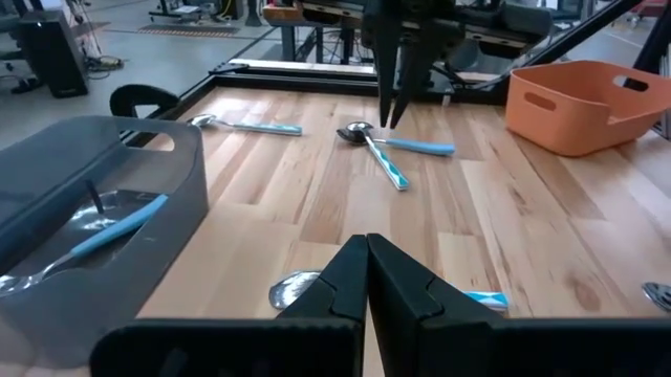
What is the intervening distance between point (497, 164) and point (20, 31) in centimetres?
364.5

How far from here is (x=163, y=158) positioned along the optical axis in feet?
1.13

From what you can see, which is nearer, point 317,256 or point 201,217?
point 317,256

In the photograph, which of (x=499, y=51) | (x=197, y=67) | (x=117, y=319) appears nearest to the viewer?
(x=117, y=319)

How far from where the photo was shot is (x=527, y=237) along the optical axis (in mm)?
317

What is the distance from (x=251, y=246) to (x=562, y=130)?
1.290 feet

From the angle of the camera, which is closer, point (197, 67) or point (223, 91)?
point (223, 91)

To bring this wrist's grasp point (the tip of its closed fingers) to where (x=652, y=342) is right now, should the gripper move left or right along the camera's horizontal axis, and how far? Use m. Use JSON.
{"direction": "right", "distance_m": 0.023}

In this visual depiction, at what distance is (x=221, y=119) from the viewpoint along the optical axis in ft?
1.68

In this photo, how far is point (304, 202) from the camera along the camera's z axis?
352 mm

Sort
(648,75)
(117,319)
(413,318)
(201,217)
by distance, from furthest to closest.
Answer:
(648,75) → (201,217) → (117,319) → (413,318)

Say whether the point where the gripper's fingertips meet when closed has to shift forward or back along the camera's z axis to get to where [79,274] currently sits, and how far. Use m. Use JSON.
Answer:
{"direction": "forward", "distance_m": 0.076}

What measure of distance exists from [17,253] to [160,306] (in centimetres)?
14.5

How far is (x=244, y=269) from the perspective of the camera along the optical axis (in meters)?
0.28

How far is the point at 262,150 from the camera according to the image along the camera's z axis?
0.44 metres

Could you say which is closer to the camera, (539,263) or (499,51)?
(499,51)

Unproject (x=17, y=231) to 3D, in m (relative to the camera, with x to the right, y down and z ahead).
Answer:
(-0.274, 0.035, 0.288)

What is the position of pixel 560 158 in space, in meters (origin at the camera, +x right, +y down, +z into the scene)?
(0.290, -0.043, 0.438)

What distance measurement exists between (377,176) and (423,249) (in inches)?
4.77

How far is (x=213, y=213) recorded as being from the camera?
0.34 m

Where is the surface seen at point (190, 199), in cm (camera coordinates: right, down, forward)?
(-12.7, 0.7, 29.2)

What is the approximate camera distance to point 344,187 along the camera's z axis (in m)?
0.38

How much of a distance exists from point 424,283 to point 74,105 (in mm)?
3462

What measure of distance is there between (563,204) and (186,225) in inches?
14.89

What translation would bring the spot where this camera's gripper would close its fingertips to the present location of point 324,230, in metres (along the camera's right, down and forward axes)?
(-0.023, 0.018, 0.209)

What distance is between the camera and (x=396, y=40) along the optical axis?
0.785 feet

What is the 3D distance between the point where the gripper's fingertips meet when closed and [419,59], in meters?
0.18
